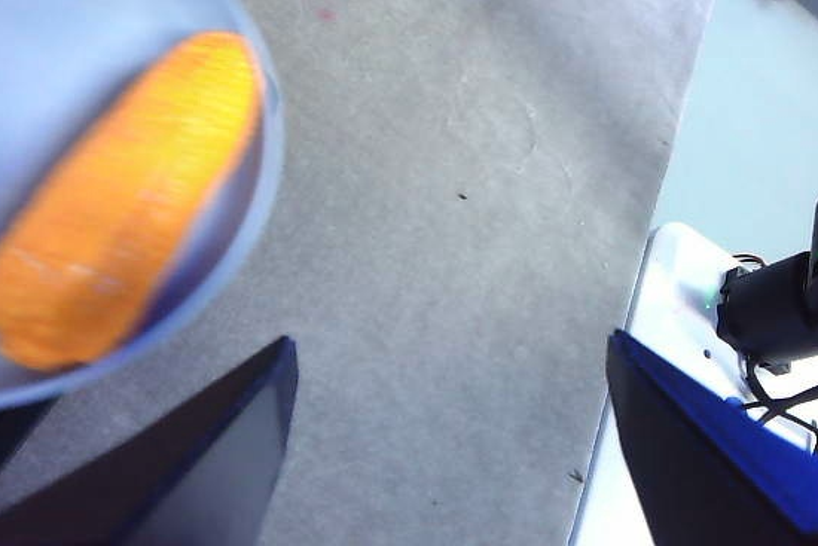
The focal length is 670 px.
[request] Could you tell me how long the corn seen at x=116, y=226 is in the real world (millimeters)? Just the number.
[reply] 158
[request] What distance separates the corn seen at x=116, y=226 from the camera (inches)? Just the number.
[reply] 9.8
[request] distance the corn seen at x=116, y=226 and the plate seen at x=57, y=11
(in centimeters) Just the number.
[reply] 11.7
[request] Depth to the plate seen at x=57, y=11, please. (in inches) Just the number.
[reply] 11.8
